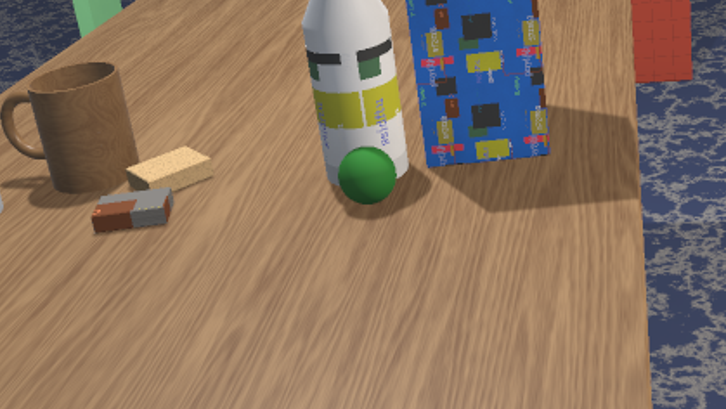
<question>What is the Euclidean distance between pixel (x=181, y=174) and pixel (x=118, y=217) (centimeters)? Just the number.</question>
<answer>7</answer>
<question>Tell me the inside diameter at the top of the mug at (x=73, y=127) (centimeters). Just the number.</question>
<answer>7</answer>
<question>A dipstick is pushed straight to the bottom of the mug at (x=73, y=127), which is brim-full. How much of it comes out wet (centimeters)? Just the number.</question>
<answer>8</answer>
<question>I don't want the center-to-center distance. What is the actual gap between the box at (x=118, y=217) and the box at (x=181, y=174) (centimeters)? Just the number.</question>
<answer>1</answer>
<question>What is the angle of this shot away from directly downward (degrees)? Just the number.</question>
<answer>65</answer>
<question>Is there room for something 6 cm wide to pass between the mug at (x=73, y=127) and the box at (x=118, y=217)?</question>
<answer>Nope.</answer>
